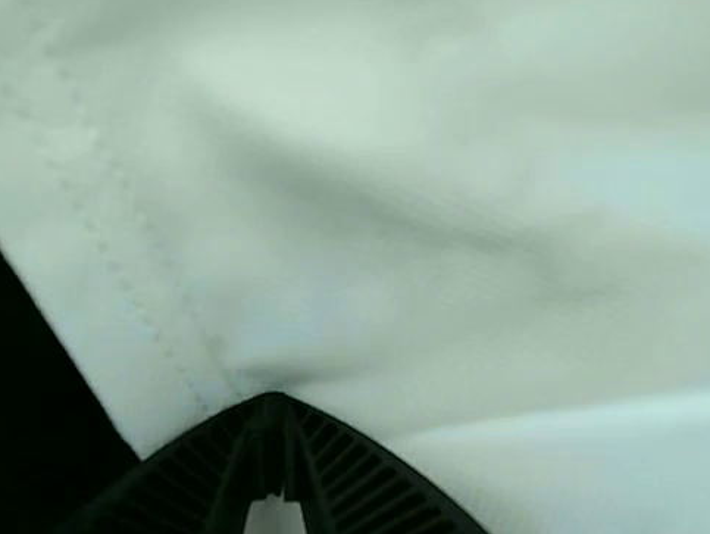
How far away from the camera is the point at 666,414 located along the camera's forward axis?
0.514ft

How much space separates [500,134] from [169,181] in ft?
0.221

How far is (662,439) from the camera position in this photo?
158 mm

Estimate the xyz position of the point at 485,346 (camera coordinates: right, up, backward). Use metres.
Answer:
(0.029, -0.018, -0.147)

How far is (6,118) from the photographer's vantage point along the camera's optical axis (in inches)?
5.05

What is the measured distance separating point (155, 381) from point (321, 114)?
2.60 inches

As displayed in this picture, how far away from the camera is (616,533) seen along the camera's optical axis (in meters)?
0.162

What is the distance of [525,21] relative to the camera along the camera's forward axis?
0.132m

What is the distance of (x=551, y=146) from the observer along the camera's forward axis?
0.451ft

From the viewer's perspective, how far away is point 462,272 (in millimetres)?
141

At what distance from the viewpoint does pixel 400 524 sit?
100 millimetres

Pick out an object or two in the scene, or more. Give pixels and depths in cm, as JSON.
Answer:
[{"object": "white shirt", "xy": [465, 168], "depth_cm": 13.5}]

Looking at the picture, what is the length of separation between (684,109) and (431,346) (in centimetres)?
7.2

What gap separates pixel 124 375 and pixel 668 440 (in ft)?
0.414

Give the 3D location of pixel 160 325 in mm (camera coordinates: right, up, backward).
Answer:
(-41, -12, -139)
